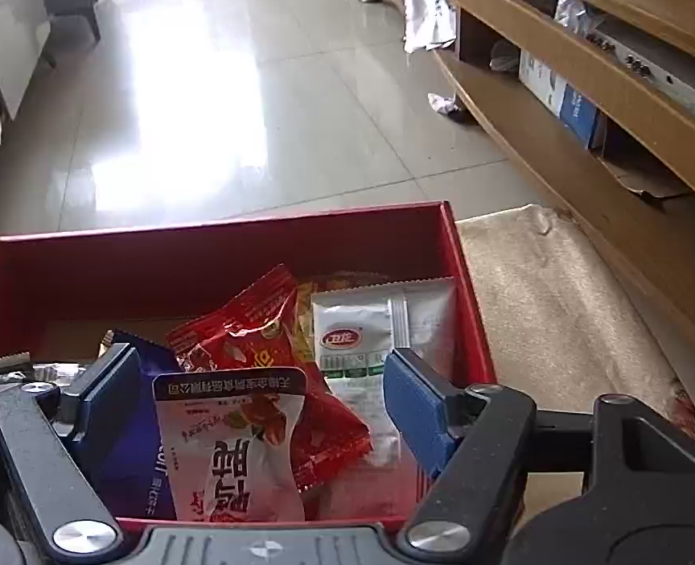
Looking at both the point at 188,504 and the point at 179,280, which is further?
the point at 179,280

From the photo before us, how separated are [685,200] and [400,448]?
0.62 m

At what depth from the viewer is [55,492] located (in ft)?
0.21

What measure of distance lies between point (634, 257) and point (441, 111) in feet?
1.92

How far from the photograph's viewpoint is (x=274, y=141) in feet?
3.53

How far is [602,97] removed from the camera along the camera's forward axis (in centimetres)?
58.3

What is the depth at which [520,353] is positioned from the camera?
33.9cm

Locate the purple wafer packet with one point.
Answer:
[139,443]

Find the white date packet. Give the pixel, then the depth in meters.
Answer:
[236, 443], 0.250 meters

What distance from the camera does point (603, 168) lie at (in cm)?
74.1

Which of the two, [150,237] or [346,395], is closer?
[346,395]

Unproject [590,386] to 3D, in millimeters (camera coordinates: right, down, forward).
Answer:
(139, 61, 319)

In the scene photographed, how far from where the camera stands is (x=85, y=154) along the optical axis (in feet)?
3.52

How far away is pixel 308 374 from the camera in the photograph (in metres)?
0.26

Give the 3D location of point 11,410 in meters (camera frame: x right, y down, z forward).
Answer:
(-0.052, 0.021, 0.082)

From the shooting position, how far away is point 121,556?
56 millimetres

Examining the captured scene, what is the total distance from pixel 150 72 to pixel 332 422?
1338 mm

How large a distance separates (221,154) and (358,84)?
14.33 inches

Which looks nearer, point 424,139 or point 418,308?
point 418,308
